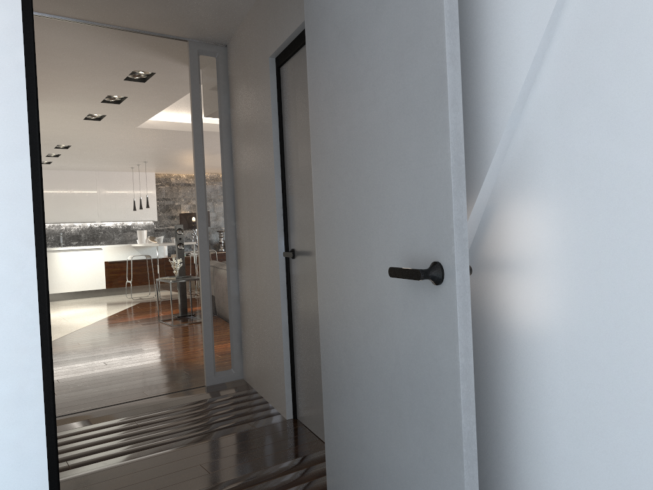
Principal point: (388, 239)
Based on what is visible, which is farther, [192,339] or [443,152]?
[192,339]

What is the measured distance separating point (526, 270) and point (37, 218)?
135 cm

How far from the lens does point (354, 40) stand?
5.80ft

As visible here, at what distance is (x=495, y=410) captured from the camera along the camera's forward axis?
1.52 meters

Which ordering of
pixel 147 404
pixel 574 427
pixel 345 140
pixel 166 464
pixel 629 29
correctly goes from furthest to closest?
1. pixel 147 404
2. pixel 166 464
3. pixel 345 140
4. pixel 574 427
5. pixel 629 29

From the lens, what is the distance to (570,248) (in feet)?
4.09

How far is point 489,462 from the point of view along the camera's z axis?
1551 mm

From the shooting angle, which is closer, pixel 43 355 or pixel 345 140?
pixel 43 355

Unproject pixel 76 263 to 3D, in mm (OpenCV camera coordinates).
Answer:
(-5952, 454, 10723)

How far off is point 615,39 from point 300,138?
6.83 feet

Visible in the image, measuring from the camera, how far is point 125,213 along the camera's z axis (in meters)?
11.6

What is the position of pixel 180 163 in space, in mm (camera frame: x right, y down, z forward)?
(-3922, -1445, 10612)

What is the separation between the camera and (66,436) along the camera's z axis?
3137 millimetres

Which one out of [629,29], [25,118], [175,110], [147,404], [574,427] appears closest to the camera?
[629,29]

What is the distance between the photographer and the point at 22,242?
1.54 m

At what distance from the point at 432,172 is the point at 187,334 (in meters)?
5.54

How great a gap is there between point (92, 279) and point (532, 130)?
11368 millimetres

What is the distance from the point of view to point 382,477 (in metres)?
1.74

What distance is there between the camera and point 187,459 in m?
2.74

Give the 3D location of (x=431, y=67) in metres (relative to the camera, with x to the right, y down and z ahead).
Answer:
(0.11, -0.43, 1.39)

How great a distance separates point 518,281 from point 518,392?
0.94 feet

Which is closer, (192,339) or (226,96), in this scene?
(226,96)

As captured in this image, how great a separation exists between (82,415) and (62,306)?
7115 millimetres
